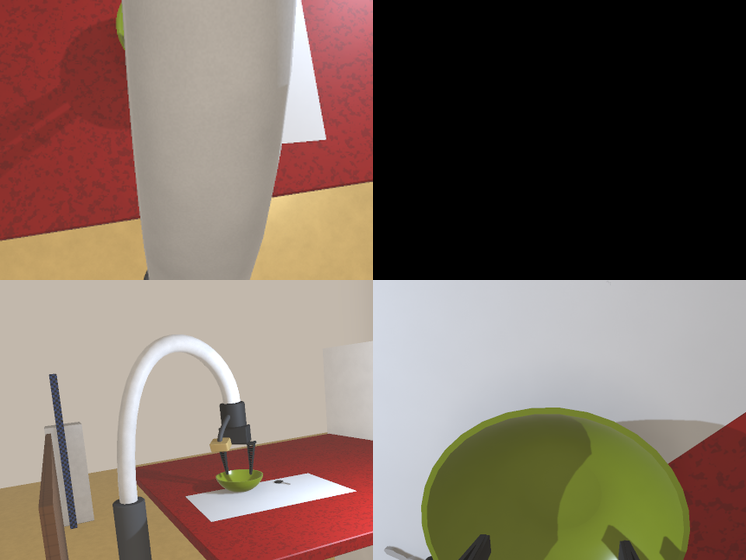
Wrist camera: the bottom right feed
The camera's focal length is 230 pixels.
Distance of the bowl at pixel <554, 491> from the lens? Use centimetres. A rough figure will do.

Close to 16 centimetres.

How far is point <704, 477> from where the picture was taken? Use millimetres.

About 149 millimetres from the camera.

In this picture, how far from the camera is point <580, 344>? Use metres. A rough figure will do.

Maybe 0.13 metres.

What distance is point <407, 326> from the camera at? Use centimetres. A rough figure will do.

14 centimetres or so.

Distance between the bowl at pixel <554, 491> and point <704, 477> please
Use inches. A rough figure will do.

4 inches

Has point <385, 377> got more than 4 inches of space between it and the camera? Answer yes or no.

yes

